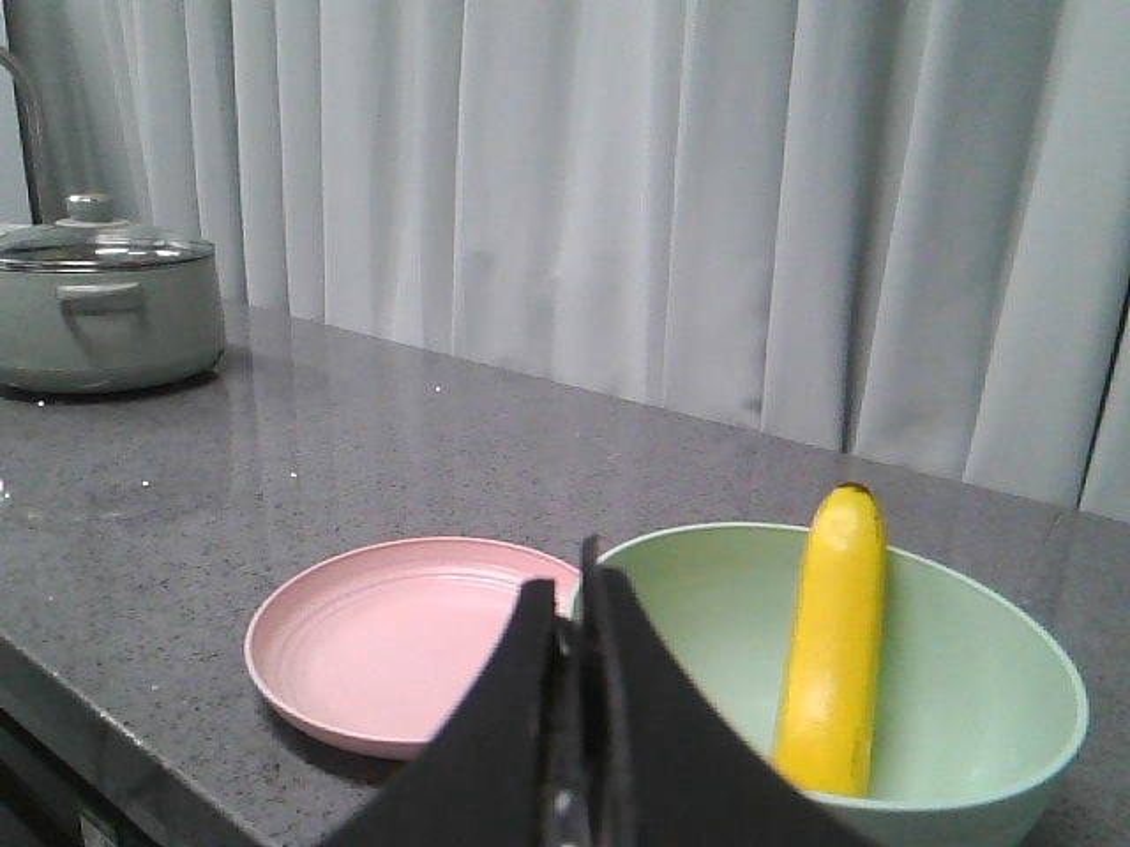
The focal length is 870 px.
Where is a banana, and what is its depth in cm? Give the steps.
Pixel: (825, 715)
Opposite edges: (793, 634), (879, 641)
Span in the image = sqrt((879 - 793)**2 + (641 - 634)**2) = 86 px
True span ~ 3.7 cm
Distance = focal length * true span / span in the image = 870 * 3.7 / 86 = 37.4 cm
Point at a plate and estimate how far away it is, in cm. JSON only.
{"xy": [371, 644], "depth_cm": 49.8}
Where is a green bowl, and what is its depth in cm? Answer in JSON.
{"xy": [982, 697], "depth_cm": 38.3}
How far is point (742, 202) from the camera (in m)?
0.847
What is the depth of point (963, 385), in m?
0.782
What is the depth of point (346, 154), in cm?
118.6
